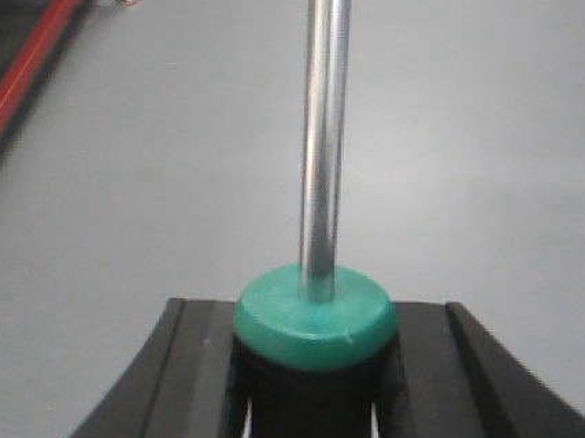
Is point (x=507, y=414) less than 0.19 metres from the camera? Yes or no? yes
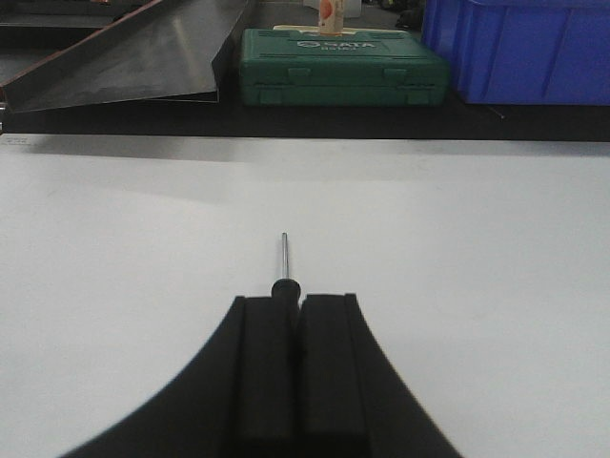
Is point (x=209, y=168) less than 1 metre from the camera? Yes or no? yes
